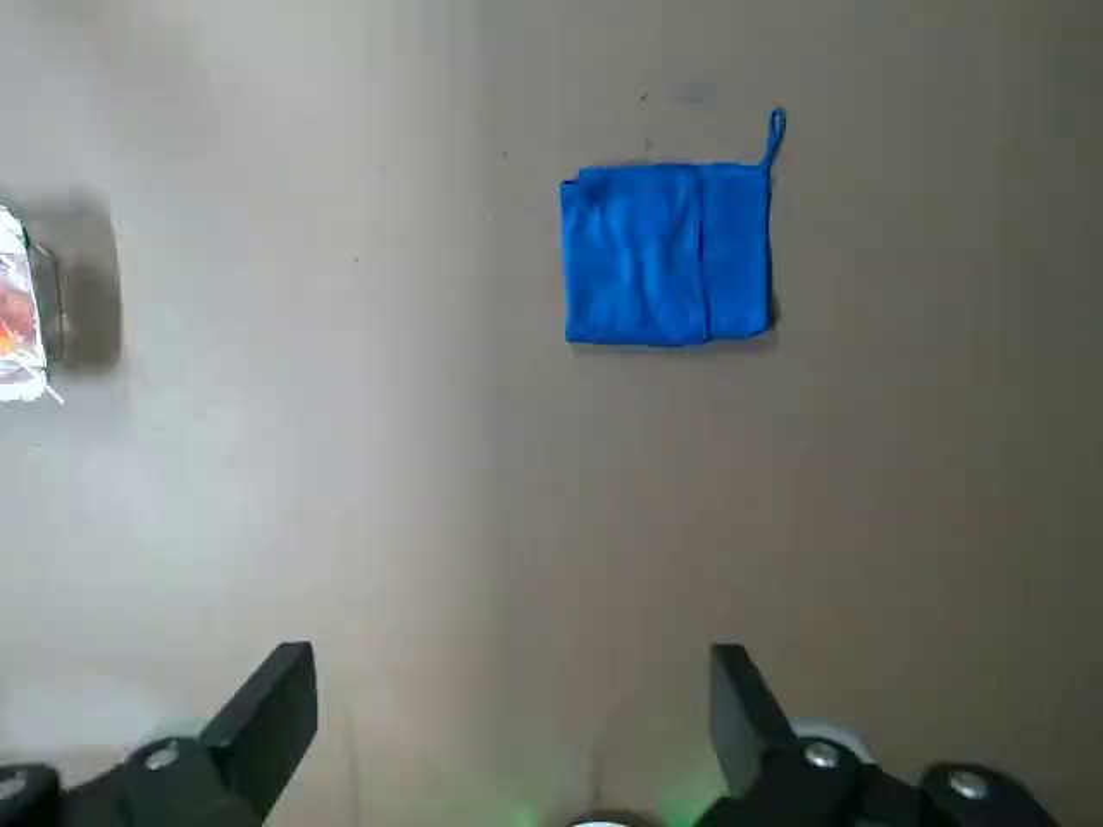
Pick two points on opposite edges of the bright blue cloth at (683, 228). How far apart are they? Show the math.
Physical size ≈ 17.1 cm
Opposite edges: (562, 233), (767, 226)
Size in pixels = √((767 - 562)² + (233 - 226)²) = 205 px
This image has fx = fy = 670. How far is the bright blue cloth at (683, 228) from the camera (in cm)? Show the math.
Depth = focal length · physical size / size in pixels = 670 · 17.1 / 205 = 55.9 cm
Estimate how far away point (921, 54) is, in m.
0.530
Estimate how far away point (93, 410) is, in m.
0.601
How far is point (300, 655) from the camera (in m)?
0.142
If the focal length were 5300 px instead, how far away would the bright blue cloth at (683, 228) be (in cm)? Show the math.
Depth = focal length · physical size / size in pixels = 5300 · 17.1 / 205 = 442.1 cm
